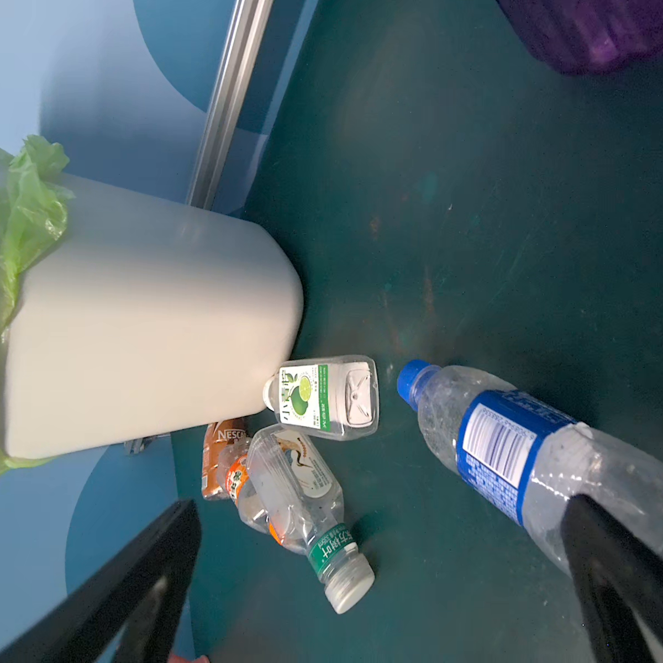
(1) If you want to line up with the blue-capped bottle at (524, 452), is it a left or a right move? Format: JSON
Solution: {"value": "right"}
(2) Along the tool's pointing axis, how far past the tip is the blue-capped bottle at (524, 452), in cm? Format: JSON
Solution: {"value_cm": 6.0}
